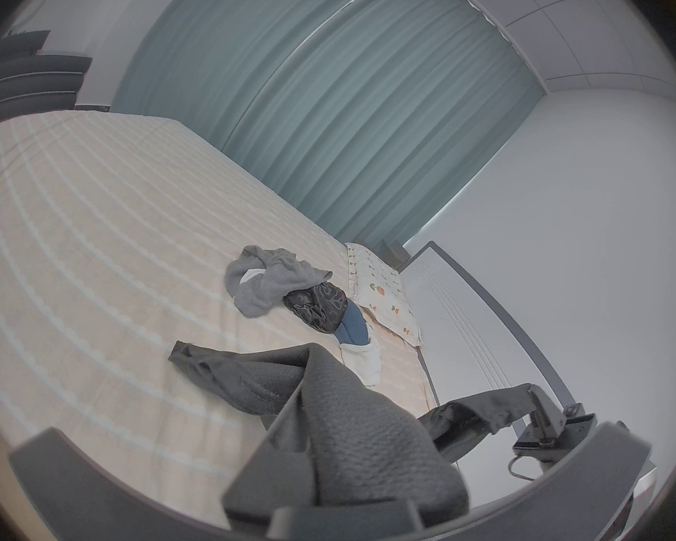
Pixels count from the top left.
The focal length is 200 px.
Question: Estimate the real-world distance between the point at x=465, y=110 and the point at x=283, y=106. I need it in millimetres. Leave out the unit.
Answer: 1416

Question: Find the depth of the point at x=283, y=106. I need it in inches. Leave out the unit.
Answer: 46.4

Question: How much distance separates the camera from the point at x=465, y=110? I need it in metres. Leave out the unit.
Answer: 1.161

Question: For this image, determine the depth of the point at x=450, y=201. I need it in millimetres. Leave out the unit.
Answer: 1505

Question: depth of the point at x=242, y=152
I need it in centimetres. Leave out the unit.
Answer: 133.0

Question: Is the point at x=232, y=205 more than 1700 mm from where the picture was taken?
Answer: Nope.

